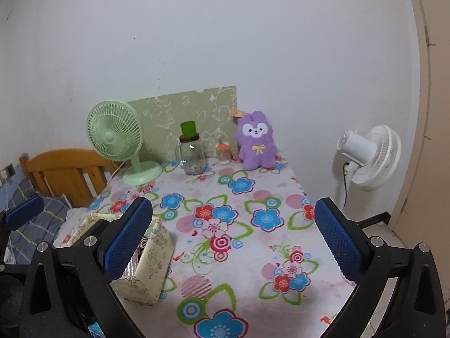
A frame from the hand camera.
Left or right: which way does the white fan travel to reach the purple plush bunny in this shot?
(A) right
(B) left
B
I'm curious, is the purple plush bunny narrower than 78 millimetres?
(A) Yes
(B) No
B
